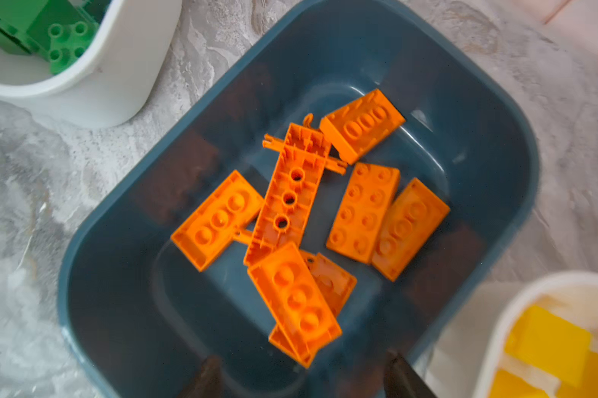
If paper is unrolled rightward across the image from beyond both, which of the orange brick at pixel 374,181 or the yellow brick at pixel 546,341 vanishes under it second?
The yellow brick.

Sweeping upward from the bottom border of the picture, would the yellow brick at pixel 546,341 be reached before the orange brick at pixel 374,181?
Yes.

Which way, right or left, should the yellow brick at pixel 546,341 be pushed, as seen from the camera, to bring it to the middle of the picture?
Left.

